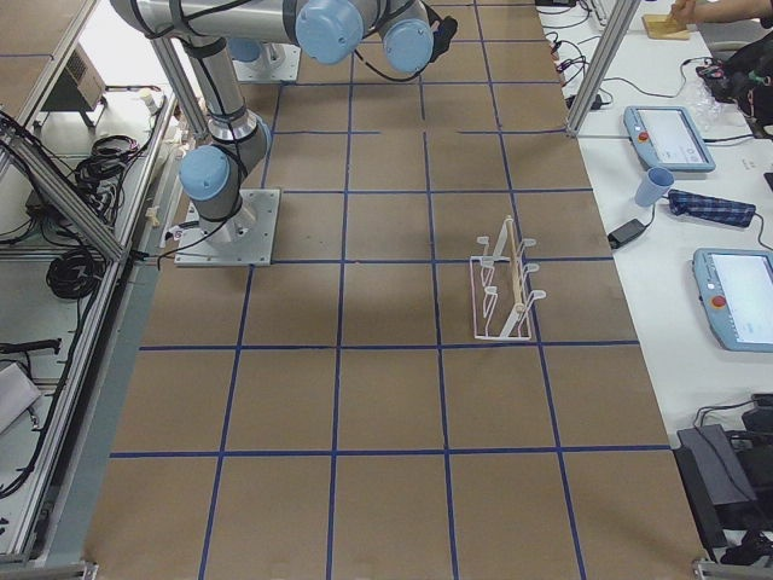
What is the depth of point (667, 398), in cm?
107.4
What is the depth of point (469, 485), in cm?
91.3
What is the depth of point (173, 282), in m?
1.152
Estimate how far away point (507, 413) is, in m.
0.981
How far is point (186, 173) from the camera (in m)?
1.024
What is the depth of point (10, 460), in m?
1.559
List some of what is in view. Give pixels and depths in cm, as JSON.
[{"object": "aluminium frame post", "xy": [597, 74], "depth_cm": 121.8}, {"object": "blue plaid folded umbrella", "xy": [740, 214], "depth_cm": 130.4}, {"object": "white wire cup rack", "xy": [503, 299], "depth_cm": 111.8}, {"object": "black power adapter", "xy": [632, 228], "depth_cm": 129.9}, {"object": "blue cup on desk", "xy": [657, 180], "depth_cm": 130.8}]
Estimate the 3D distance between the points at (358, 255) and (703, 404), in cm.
91.6
